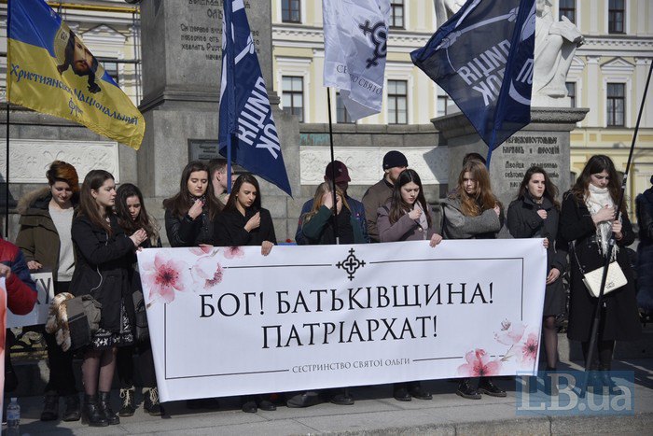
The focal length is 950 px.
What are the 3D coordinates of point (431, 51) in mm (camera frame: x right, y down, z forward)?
(863, -1366, 7824)

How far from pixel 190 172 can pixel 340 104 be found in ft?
134

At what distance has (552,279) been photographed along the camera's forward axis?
7895 millimetres

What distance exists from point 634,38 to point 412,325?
49577mm

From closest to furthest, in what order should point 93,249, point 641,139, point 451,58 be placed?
point 93,249
point 451,58
point 641,139

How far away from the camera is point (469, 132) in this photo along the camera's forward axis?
1454 centimetres

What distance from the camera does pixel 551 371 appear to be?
8055 millimetres

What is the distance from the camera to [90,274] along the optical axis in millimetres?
6684

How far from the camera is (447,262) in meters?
7.36

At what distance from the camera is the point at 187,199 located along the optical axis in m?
7.29

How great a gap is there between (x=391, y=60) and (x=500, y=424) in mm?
43951

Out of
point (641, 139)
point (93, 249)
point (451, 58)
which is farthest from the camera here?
point (641, 139)

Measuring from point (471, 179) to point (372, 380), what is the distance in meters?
1.81

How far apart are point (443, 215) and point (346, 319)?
1341mm

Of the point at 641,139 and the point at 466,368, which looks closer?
the point at 466,368

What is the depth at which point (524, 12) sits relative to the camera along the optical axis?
7.82 metres

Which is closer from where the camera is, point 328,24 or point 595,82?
point 328,24

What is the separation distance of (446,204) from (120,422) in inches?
121

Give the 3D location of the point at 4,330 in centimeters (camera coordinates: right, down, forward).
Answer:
(-180, 63, 532)

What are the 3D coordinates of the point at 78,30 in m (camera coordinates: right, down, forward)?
(-10.44, -7.90, 40.09)

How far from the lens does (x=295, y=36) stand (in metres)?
47.9

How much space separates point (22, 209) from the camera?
23.7ft

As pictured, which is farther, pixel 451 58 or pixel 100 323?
pixel 451 58
